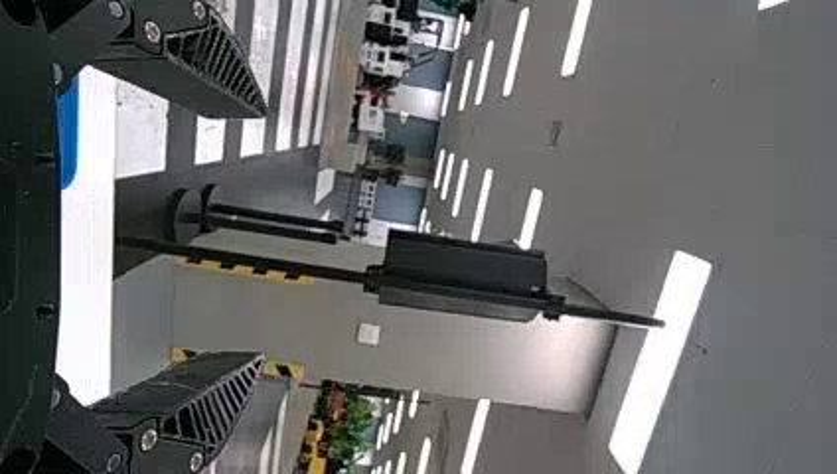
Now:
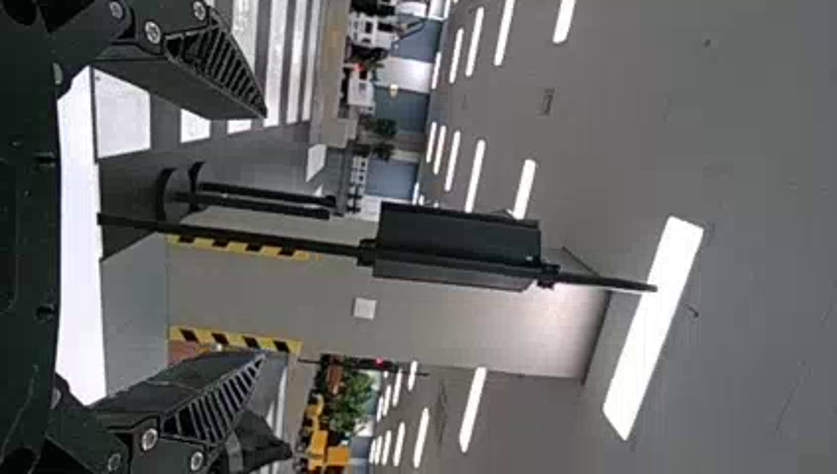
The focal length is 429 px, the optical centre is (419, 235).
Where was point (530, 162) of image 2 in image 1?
[537, 192]
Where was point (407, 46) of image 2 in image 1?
[418, 75]
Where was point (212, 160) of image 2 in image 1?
[223, 183]
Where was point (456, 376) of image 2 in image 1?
[459, 406]
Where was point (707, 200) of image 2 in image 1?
[715, 236]
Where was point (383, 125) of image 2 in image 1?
[392, 151]
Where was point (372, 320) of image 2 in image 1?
[375, 346]
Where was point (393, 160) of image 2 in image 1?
[401, 186]
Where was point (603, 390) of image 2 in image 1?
[608, 426]
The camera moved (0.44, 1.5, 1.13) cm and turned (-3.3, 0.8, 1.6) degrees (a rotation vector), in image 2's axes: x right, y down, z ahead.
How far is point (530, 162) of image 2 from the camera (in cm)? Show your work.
In image 1: (537, 192)
Lens distortion: small
Corrected for the turn = (537, 192) rotated by (3.3, -0.8, -1.6) degrees = (530, 164)
Disparity in y = 164 - 162 = 2 px, too small to triangulate
Depth: about 453.5 cm
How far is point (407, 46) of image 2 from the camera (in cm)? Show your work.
In image 1: (418, 75)
Lens distortion: small
Corrected for the turn = (418, 75) rotated by (3.3, -0.8, -1.6) degrees = (407, 46)
Disparity in x = 407 - 407 = 0 px, too small to triangulate
Depth: about 970.4 cm
